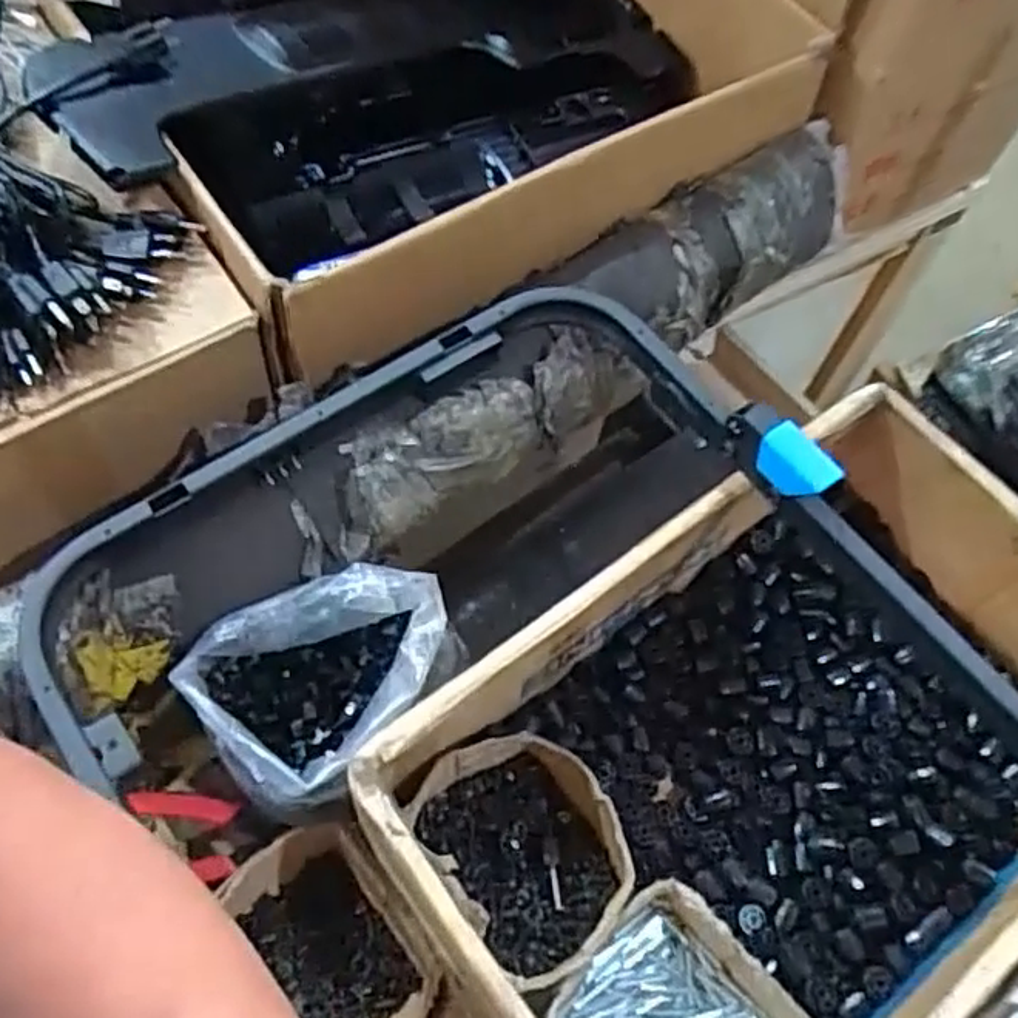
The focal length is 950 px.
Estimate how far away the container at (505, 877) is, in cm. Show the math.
Edge pixels: (437, 759), (579, 964)
Actual size ~ 18.5 cm
Apparent size = sqrt((579 - 437)**2 + (964 - 759)**2) = 249 px
Depth = focal length * actual size / apparent size = 950 * 18.5 / 249 = 70.6 cm
